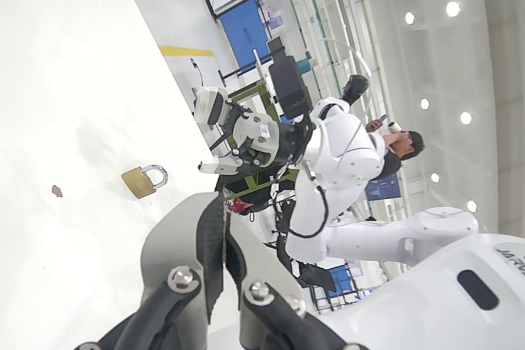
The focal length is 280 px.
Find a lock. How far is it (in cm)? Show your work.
Position in the image: (144, 182)
Endpoints: (140, 166), (152, 193)
Apparent size = √((152 - 140)² + (193 - 166)²) = 30 px
Real size ≈ 4.2 cm
Depth = focal length · real size / apparent size = 280 · 4.2 / 30 = 39.2 cm
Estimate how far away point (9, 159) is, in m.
0.253
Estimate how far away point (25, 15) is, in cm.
32.2
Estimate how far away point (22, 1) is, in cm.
32.1
